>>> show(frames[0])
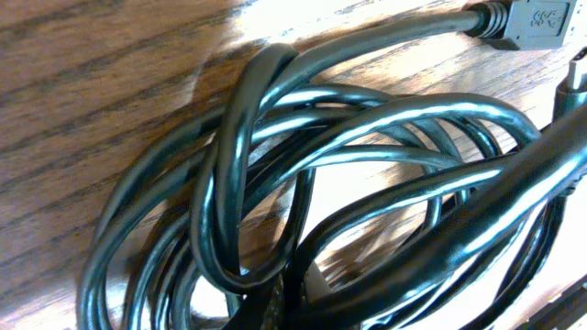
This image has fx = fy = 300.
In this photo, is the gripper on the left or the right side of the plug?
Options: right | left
left
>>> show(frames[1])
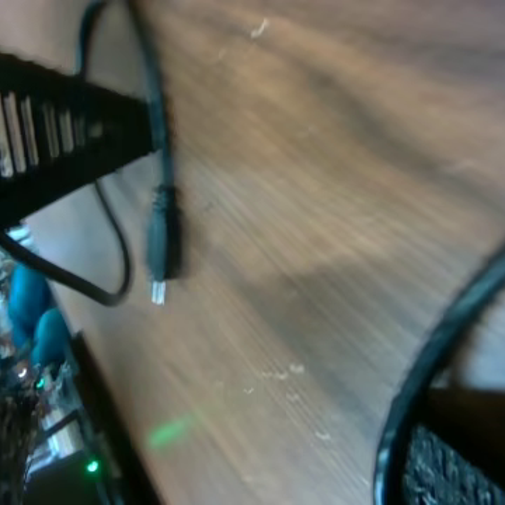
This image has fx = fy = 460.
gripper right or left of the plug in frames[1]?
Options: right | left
right
